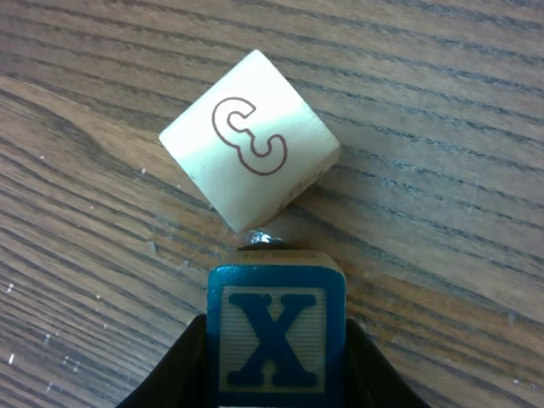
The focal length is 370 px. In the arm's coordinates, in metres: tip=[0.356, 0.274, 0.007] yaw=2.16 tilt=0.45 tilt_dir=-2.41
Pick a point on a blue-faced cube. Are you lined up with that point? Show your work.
Blue-faced cube: pixel (275, 294)
Spot straight below the gripper: (286, 337)
Error right in the image ≈ 0.000 m
Error up in the image ≈ 0.016 m
Image right, in the arm's axes = (cos(yaw), sin(yaw)) = (cos(2.16), sin(2.16)) = (-0.556, 0.831)
Image up, in the arm's axes = (-sin(yaw), cos(yaw)) = (-0.831, -0.556)
Move = error right × image right + error up × image up = 0.000 × (-0.556, 0.831) + 0.016 × (-0.831, -0.556) = (-0.013, -0.009) m
New position = tip + move = (0.356, 0.274) + (-0.013, -0.009) = (0.343, 0.265) m
Length of the move = √((-0.013)² + (-0.009)²) = 0.016 m
Lined up (within 0.02 m)? 0.016 < 0.02, so yes
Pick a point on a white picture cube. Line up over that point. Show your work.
White picture cube: pixel (253, 146)
Spot straight below the gripper: (286, 337)
Error right in the image ≈ -0.006 m
Error up in the image ≈ 0.046 m
Image right, in the arm's axes = (cos(yaw), sin(yaw)) = (cos(2.16), sin(2.16)) = (-0.556, 0.831)
Image up, in the arm's axes = (-sin(yaw), cos(yaw)) = (-0.831, -0.556)
Move = error right × image right + error up × image up = -0.006 × (-0.556, 0.831) + 0.046 × (-0.831, -0.556) = (-0.035, -0.031) m
New position = tip + move = (0.356, 0.274) + (-0.035, -0.031) = (0.321, 0.243) m
Length of the move = √((-0.035)² + (-0.031)²) = 0.047 m
Already lined up (within 0.02 m)? 0.047 ≥ 0.02, so no
